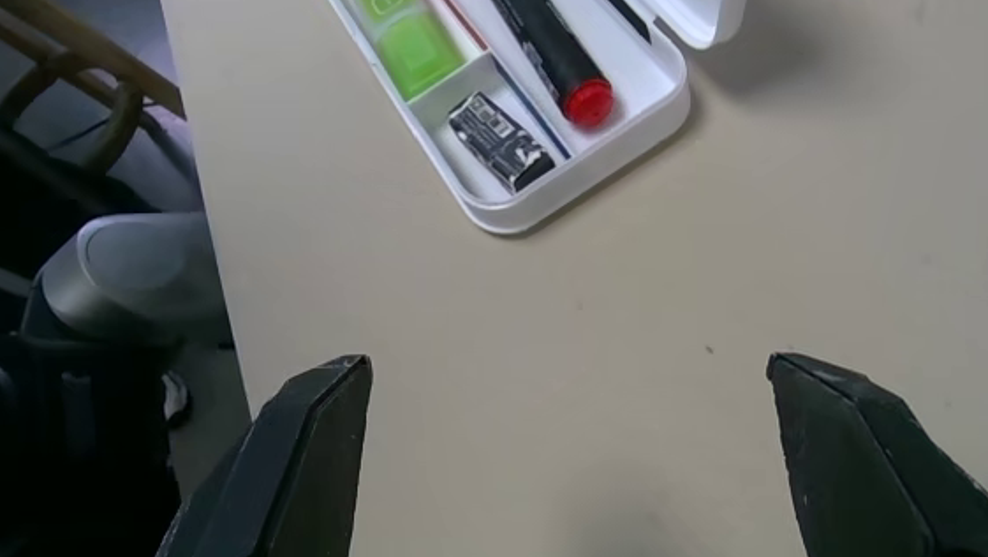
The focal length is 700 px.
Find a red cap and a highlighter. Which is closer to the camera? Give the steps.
Red cap: at (589, 106), depth: about 22.7 cm
Highlighter: at (416, 50), depth: about 25.7 cm
Comparison: 22.7 < 25.7
Closer: red cap
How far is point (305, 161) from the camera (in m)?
0.265
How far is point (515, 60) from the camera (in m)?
0.249
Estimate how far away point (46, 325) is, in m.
0.417
